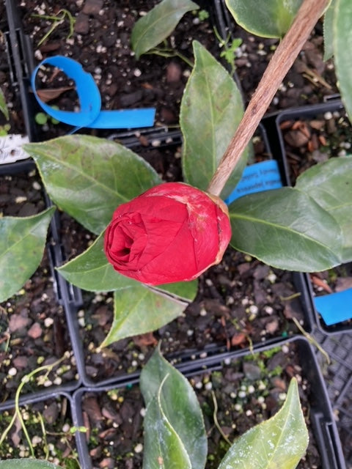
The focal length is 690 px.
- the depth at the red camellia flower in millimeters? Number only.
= 198
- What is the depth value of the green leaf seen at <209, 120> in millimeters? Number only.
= 254
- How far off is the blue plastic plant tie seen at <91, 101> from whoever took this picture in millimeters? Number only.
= 287
